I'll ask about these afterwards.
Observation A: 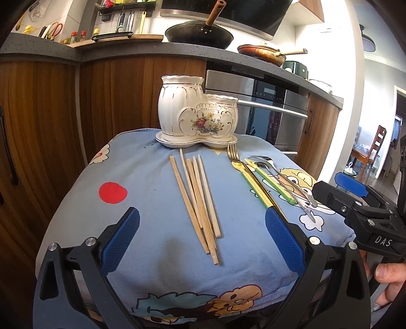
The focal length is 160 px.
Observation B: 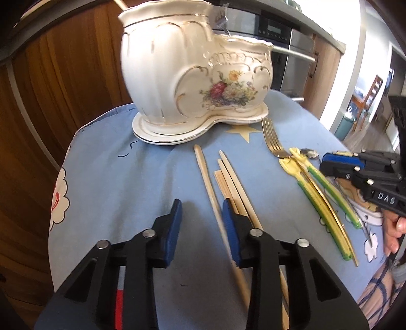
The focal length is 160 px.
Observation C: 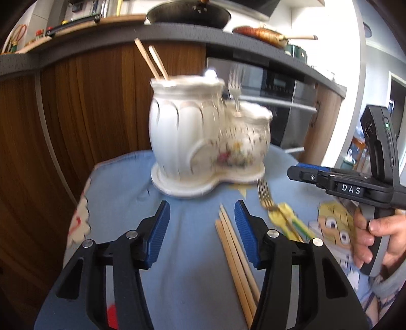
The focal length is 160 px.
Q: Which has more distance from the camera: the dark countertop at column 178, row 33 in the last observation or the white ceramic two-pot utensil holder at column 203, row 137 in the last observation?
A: the dark countertop
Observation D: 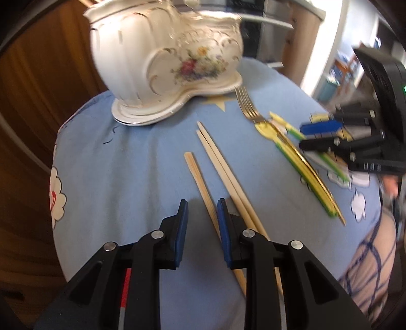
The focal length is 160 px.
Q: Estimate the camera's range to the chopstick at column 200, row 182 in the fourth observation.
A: ~5.5 inches
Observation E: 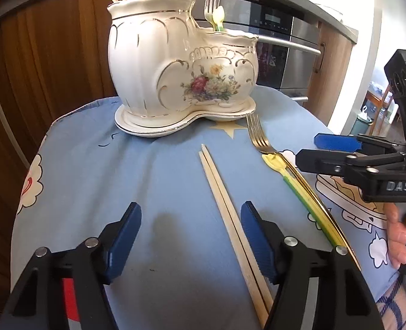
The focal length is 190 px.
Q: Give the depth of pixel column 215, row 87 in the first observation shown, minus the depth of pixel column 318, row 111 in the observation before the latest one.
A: 12.5 inches
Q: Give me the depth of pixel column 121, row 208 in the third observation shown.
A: ~7.1 inches
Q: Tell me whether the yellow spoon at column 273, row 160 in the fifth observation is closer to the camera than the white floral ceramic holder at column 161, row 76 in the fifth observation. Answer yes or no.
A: no
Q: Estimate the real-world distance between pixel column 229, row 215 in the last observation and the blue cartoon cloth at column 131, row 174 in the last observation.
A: ~3.7 inches
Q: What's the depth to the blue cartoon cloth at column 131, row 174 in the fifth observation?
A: ~6.4 inches
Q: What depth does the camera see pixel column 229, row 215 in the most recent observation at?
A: ~5.6 inches
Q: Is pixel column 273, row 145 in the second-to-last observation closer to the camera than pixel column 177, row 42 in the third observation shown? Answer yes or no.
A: yes
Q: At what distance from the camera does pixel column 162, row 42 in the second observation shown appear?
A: ~3.3 inches
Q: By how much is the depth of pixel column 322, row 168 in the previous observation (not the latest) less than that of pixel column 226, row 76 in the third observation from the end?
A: 9.6 inches
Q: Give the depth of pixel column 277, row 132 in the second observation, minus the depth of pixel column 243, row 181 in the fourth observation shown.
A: 2.3 inches
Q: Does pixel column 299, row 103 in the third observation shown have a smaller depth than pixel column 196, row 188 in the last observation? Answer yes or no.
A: no
